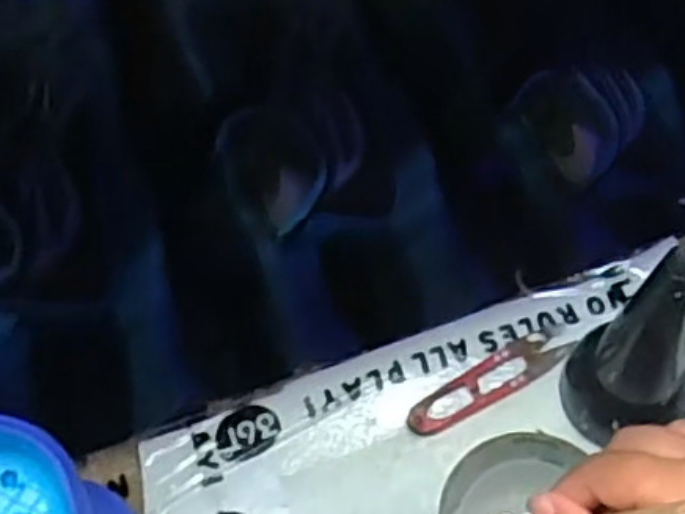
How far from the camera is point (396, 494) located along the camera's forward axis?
18.46 inches

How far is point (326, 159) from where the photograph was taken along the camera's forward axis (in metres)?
0.606

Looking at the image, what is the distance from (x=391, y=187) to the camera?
0.626 m

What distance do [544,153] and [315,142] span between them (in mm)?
158

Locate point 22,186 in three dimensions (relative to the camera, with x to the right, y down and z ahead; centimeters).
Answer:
(-20.3, -4.5, 61.3)

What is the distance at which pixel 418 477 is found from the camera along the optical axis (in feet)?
1.554

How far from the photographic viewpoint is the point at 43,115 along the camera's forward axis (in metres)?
0.662

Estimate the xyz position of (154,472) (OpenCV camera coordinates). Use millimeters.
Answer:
(-96, 111, 488)

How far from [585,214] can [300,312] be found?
0.647 ft

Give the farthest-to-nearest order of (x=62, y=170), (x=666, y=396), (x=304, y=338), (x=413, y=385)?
(x=62, y=170) > (x=304, y=338) > (x=413, y=385) > (x=666, y=396)

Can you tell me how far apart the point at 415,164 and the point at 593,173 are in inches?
4.78

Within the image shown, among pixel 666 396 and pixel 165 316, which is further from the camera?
pixel 165 316

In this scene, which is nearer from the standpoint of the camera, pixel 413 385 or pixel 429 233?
pixel 413 385

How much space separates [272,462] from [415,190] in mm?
226

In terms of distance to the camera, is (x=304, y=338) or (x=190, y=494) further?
(x=304, y=338)

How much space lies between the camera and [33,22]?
77.0 cm

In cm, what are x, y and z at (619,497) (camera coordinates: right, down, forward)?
(10.6, 9.2, 34.5)

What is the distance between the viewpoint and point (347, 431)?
48.9cm

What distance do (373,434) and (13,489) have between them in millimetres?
179

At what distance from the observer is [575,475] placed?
366 mm

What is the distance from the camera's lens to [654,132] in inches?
25.57

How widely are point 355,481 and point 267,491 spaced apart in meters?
0.045

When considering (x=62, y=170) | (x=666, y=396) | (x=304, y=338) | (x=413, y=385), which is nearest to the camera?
(x=666, y=396)
